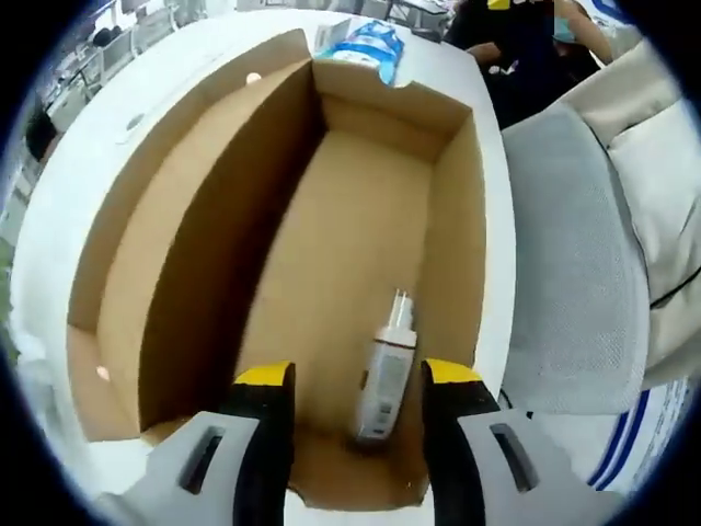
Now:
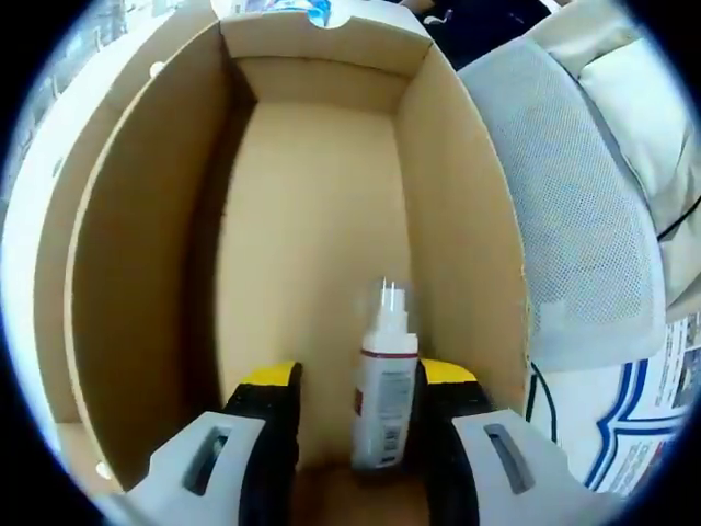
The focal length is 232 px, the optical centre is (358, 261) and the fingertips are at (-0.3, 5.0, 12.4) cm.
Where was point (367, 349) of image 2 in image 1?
[378, 337]
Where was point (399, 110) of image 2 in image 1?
[437, 161]
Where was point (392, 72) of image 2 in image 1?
[437, 130]
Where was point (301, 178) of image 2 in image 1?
[352, 201]
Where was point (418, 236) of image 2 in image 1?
[429, 264]
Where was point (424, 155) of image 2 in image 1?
[446, 202]
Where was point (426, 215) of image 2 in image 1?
[437, 248]
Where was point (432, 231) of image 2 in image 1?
[438, 261]
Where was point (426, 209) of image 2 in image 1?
[438, 244]
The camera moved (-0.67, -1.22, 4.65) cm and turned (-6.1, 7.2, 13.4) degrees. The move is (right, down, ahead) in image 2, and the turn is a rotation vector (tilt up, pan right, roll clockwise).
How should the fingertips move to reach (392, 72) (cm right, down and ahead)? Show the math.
In image 1: (437, 130)
Lens distortion: large, but it mostly cancels out here
Without the rotation = (437, 130) rotated by (6.1, -7.2, -13.4) degrees = (374, 87)
Shift in x = 374 - 392 = -18 px
Pixels from centre = 374 - 358 = 16 px
Depth = (focal length * move right - pixels from centre * move ahead) / shift = (232 * (-0.67) - 16 * 4.65) / (-18) = (-155.44 - 74.4) / (-18) = -229.84 / (-18) = 12.8 cm
Right of the camera: about 2.5 cm
Down from the camera: about -13.9 cm
From the fingertips = (right, down, depth) - fingertips = (2.5, -13.9, 12.8) - (-0.3, 5.0, 12.4) = (2.8, -18.9, 0.4) cm
Between the fingers? no
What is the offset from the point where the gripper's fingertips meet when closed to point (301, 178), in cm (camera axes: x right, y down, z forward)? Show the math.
In image 1: (352, 201)
Lens distortion: small
Without the rotation = (352, 201) rotated by (6.1, -7.2, -13.4) degrees = (305, 180)
Shift in x = 305 - 301 = 4 px, too small to triangulate
Depth: about 14.8 cm
Right of the camera: about -3.9 cm
Down from the camera: about -5.7 cm
From the fingertips = (right, down, depth) - fingertips = (-3.9, -5.7, 14.8) - (-0.3, 5.0, 12.4) = (-3.6, -10.7, 2.4) cm
Between the fingers? no
